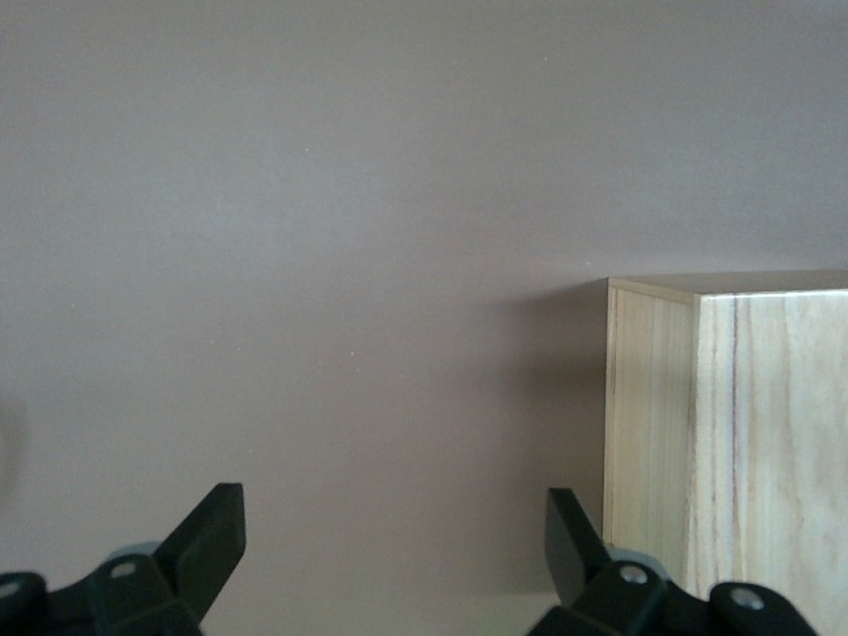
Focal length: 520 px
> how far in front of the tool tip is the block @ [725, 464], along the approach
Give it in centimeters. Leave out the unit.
24.9
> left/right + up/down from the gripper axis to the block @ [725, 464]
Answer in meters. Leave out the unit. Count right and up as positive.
[0.254, -0.075]
